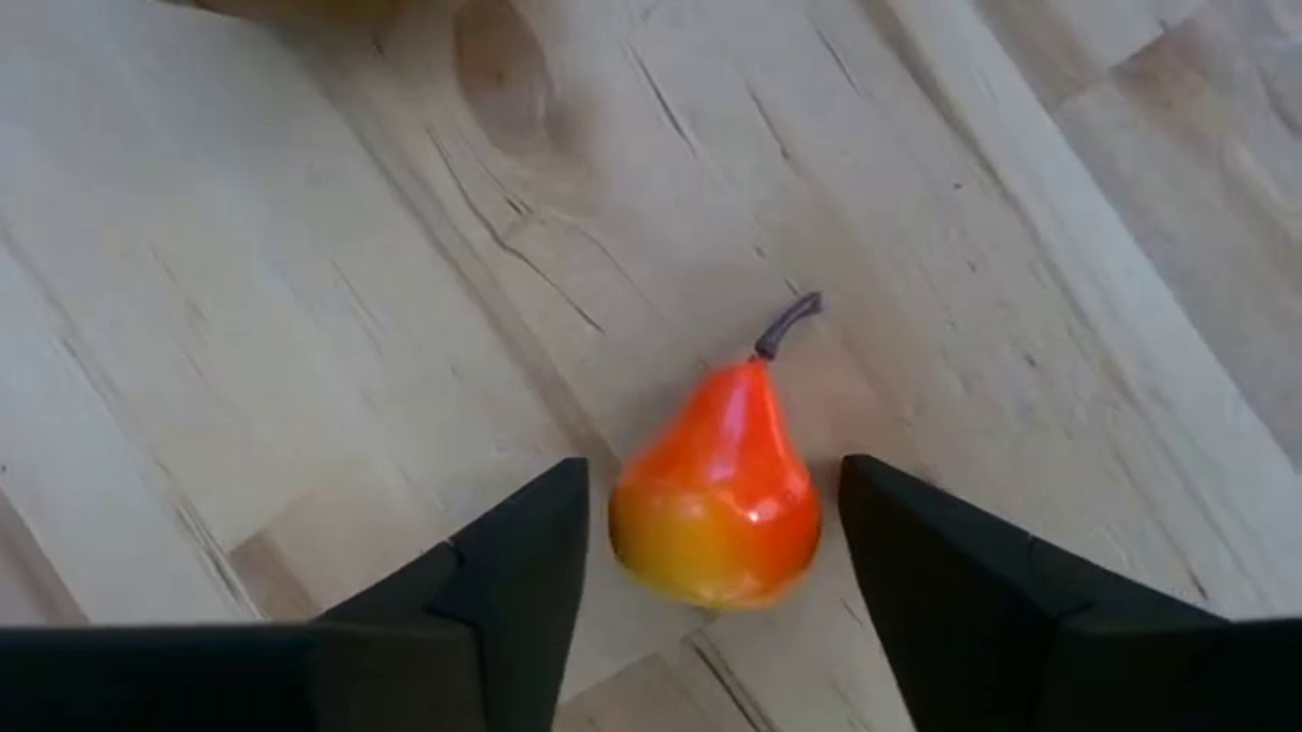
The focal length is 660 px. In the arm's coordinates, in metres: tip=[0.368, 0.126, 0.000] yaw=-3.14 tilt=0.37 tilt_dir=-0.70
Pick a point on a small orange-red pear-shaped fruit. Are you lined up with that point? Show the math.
Small orange-red pear-shaped fruit: at (717, 515)
Spot straight below the gripper: (729, 481)
Gap right in the picture ≈ 0.002 m
Gap up in the picture ≈ 0.000 m
Picture right, in the arm's axes = (cos(yaw), sin(yaw)) = (cos(-3.14), sin(-3.14)) = (-1.000, -0.002)
Picture up, in the arm's axes = (-sin(yaw), cos(yaw)) = (0.002, -1.000)
Move = gap right × picture right + gap up × picture up = 0.002 × (-1.000, -0.002) + 0.000 × (0.002, -1.000) = (-0.002, 0.000) m
Target = tip + move = (0.368, 0.126) + (-0.002, 0.000) = (0.366, 0.126) m
Length of the move = √((-0.002)² + 0.000²) = 0.002 m
Lined up (within 0.02 m)? 0.002 < 0.02, so yes
